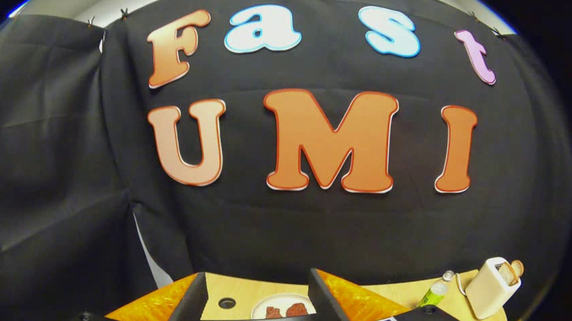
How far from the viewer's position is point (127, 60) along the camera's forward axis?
664mm

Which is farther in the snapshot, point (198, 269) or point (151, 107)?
point (198, 269)

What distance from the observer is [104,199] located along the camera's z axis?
2.096 feet

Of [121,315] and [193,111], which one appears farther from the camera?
[193,111]

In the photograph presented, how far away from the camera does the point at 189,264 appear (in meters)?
0.896

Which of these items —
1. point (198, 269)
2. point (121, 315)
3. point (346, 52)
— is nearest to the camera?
point (121, 315)

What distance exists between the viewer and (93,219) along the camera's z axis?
0.552 metres

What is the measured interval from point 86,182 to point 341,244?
0.960m

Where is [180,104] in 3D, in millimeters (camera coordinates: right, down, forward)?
(-345, -224, 642)

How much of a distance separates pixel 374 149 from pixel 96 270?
3.600ft

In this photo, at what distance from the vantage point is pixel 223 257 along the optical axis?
2.412ft

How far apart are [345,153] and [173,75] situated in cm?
63.1

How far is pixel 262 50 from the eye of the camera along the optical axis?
0.551m

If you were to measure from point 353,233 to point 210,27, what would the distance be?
2.890ft

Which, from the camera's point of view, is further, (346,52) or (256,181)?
(256,181)

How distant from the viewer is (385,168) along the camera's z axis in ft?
1.766

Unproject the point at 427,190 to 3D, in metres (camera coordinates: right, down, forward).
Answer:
(0.420, 0.085, 0.530)

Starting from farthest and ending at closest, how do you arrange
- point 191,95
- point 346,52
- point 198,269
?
point 198,269 → point 191,95 → point 346,52

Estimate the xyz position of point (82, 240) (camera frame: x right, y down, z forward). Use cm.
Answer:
(-73.2, 31.7, 46.7)

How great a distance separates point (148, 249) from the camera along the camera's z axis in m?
0.856

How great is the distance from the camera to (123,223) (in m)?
0.732

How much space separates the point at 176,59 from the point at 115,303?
120.5cm

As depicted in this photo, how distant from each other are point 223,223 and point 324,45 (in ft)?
2.356
